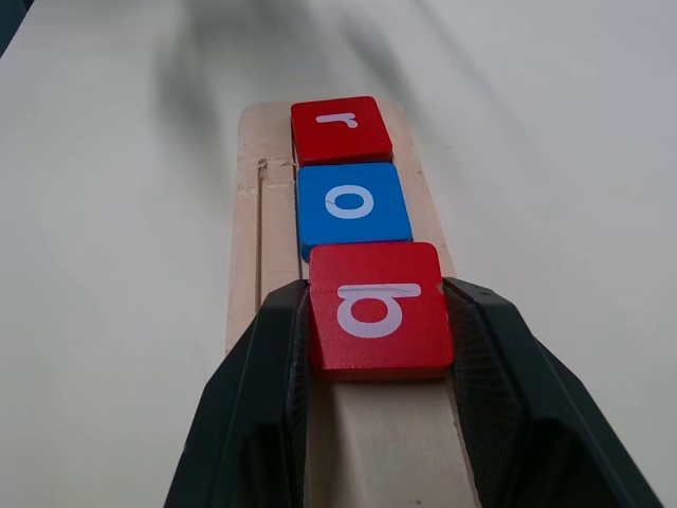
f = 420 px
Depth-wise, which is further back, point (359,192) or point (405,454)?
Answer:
Point (359,192)
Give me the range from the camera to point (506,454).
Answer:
6.5 cm
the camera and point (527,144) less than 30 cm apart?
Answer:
Yes
